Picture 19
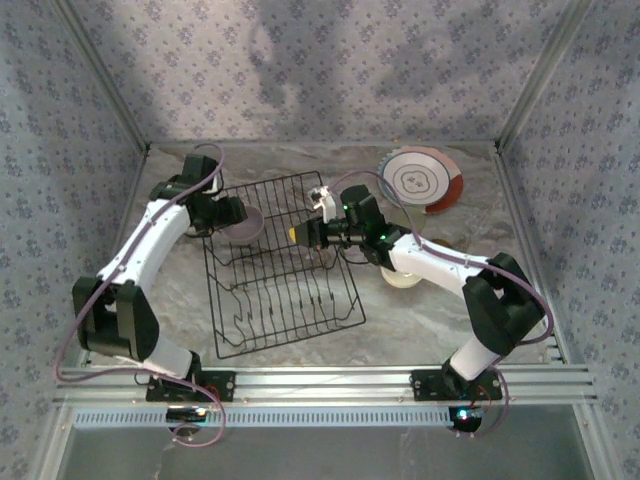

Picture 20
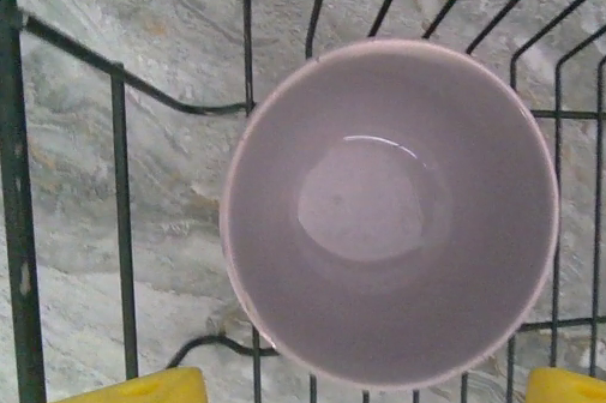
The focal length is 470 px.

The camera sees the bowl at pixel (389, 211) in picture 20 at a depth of 24.4 cm.
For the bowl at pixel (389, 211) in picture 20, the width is 11.3 cm.
